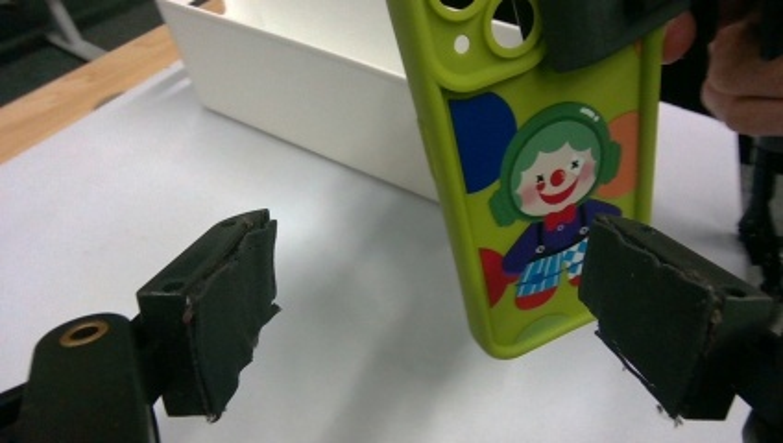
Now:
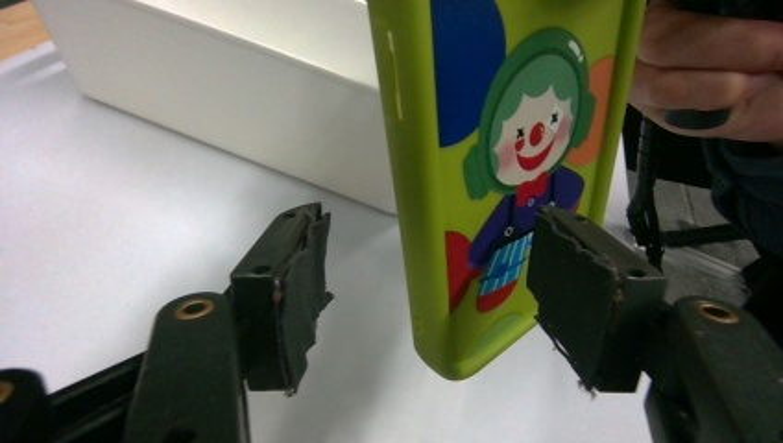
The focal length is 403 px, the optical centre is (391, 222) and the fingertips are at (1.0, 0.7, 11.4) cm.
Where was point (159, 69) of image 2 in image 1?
[265, 82]
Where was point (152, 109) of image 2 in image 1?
[257, 118]
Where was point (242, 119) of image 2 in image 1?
[333, 125]
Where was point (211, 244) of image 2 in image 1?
[290, 236]
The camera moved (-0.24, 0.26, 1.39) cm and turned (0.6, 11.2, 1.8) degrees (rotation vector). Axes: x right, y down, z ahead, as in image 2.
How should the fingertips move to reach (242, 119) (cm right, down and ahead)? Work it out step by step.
Same point in image 1: (333, 125)
Lens distortion: small
With the camera's turn undone = (333, 125) rotated by (-0.6, -11.2, -1.8) degrees = (246, 128)
Disparity in y = 128 - 119 = 9 px, too small to triangulate
Depth by eye: about 25.1 cm
Right of the camera = (x - centre x) * depth / focal length = (242 - 391) * 25.1 / 403 = -9.3 cm
Down from the camera = (y - centre y) * depth / focal length = (119 - 222) * 25.1 / 403 = -6.4 cm
From the fingertips = (right, down, depth) - fingertips = (-9.3, -6.4, 25.1) - (1.0, 0.7, 11.4) = (-10.3, -7.1, 13.7) cm
Between the fingers? no
